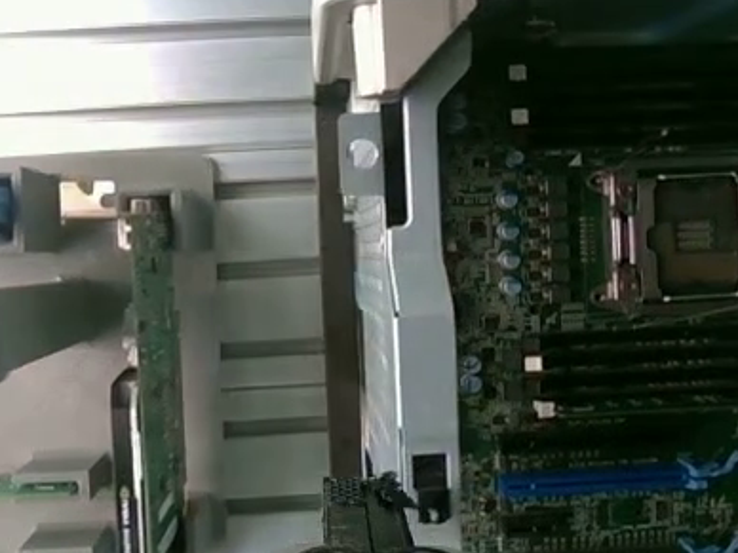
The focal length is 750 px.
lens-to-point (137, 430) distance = 28.9 centimeters
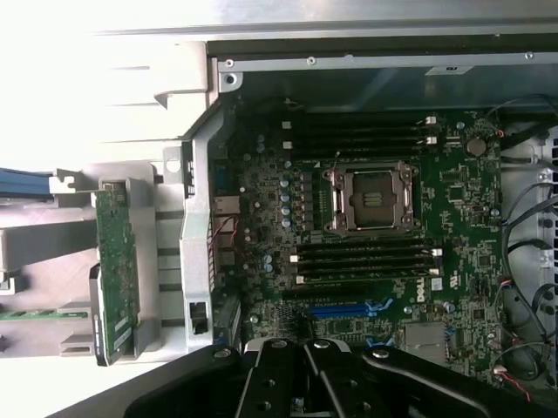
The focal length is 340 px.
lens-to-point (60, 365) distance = 37.5 centimeters
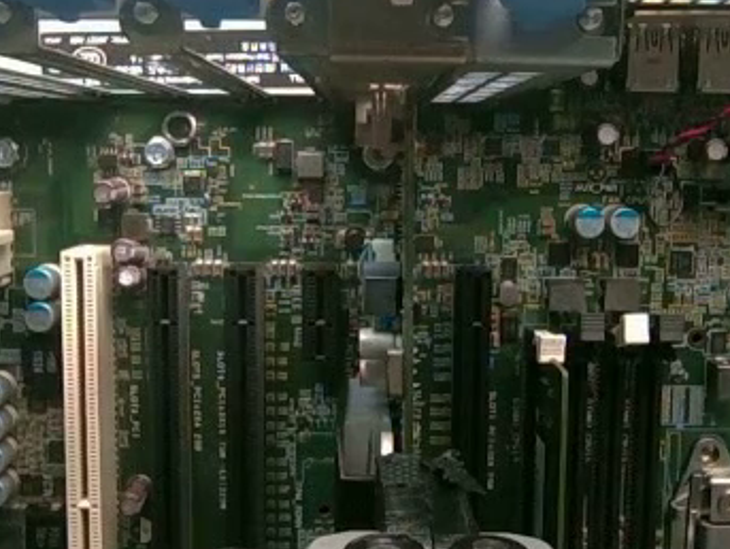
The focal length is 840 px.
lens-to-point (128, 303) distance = 22.8 centimeters
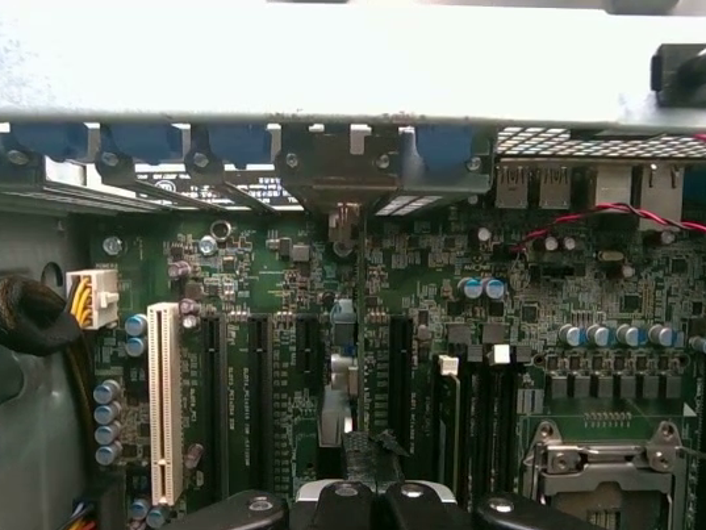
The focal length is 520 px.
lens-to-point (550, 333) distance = 23.0 centimeters
